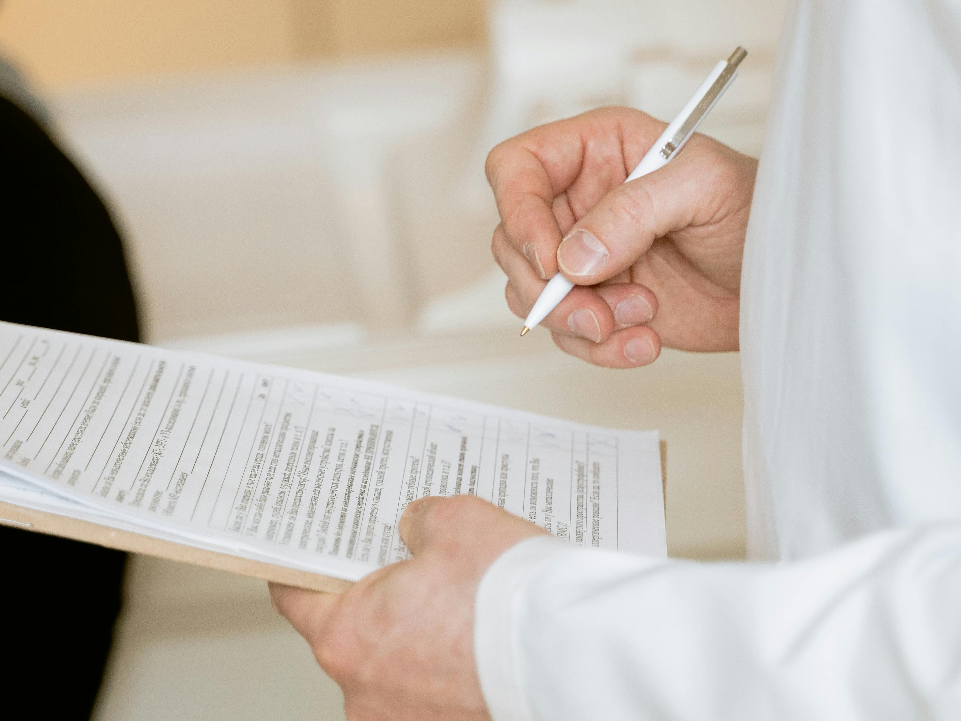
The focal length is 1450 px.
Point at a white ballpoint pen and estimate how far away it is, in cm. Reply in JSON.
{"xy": [652, 163], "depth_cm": 53.2}
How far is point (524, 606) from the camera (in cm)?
39.0
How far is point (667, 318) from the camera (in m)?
0.578
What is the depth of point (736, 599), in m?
0.370
